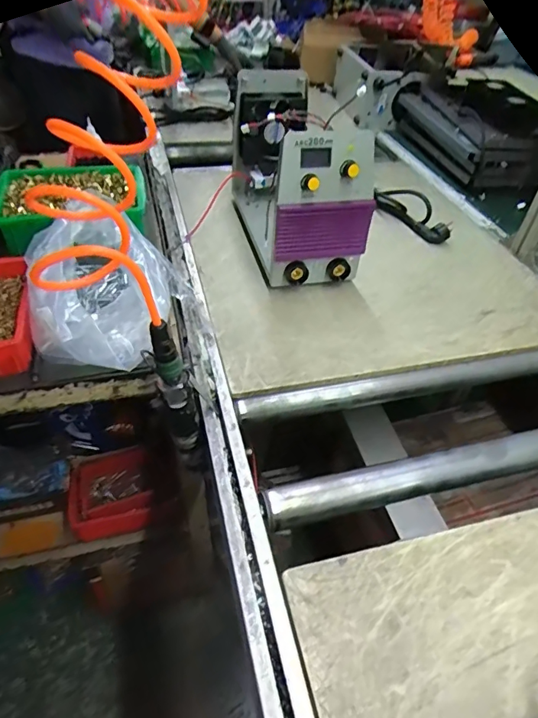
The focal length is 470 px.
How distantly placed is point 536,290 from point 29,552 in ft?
3.36

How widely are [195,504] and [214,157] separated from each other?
94.9 cm

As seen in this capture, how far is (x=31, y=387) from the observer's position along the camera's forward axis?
58.5cm

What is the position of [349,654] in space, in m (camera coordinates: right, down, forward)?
(0.070, 0.260, 0.410)

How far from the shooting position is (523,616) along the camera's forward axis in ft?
1.45

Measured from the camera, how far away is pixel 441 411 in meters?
1.21

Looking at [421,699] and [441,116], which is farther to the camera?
[441,116]

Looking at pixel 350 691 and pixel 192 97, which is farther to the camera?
pixel 192 97

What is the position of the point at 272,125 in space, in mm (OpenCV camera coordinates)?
(7, -441, 882)

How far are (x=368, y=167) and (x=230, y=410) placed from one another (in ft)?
1.33

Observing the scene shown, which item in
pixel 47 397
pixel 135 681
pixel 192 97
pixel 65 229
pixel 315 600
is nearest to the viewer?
pixel 315 600

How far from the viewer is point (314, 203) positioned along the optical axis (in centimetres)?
66.3

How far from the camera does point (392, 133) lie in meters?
1.40

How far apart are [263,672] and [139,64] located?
1921 mm

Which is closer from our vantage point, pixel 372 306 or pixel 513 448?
pixel 513 448

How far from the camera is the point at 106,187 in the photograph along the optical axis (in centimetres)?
84.9

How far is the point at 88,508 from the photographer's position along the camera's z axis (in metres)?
0.85

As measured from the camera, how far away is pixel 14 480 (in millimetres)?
889

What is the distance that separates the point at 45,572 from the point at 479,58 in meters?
2.44

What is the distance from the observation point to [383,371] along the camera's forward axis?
668 millimetres

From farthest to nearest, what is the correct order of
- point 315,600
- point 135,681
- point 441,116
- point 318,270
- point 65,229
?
point 441,116, point 135,681, point 318,270, point 65,229, point 315,600

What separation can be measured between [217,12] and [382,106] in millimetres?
1141

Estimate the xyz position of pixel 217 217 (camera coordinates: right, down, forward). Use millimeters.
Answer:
(-102, -278, 918)
